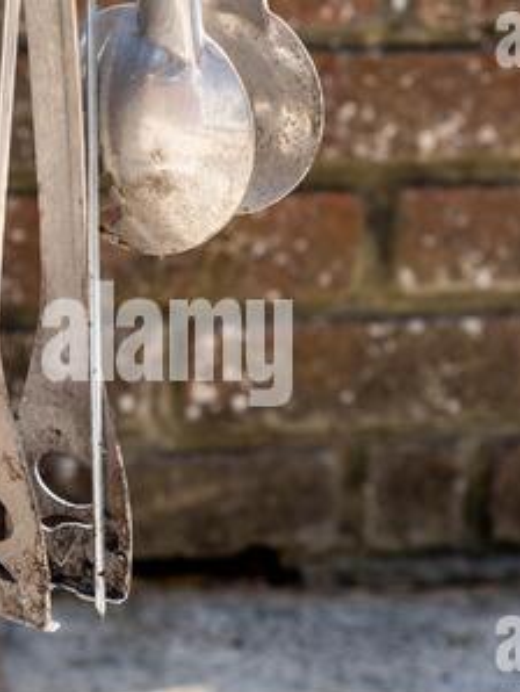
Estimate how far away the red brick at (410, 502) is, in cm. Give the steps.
Endpoints: (416, 442), (416, 548)
Physical span ≈ 6.8 cm
Apparent span = 548 - 442 = 106 px
Focal length ≈ 4070 px
Distance from the camera = focal length × physical span / apparent span = 4070 × 6.8 / 106 = 261.1 cm
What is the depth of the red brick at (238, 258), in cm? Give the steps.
Endpoints: (103, 250), (361, 246)
Physical span ≈ 15.9 cm
Apparent span = √((361 - 103)² + (250 - 246)²) = 258 px
Distance from the camera = focal length × physical span / apparent span = 4070 × 15.9 / 258 = 250.8 cm
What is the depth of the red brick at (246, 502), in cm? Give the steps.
Endpoints: (132, 508), (339, 498)
Physical span ≈ 13.2 cm
Apparent span = √((339 - 132)² + (508 - 498)²) = 207 px
Distance from the camera = focal length × physical span / apparent span = 4070 × 13.2 / 207 = 259.5 cm
